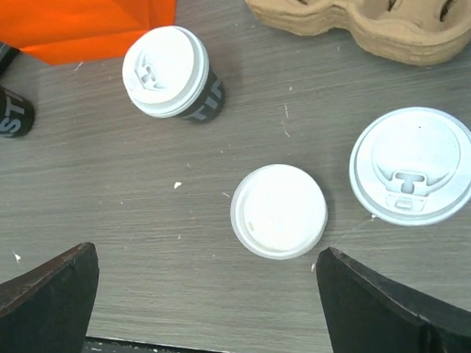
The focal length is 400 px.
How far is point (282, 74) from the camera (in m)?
0.44
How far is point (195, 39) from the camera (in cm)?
37.8
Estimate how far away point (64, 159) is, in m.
0.56
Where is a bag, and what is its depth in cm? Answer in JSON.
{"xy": [72, 22], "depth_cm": 44.3}
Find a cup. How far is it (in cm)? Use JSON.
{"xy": [174, 86], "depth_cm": 37.2}
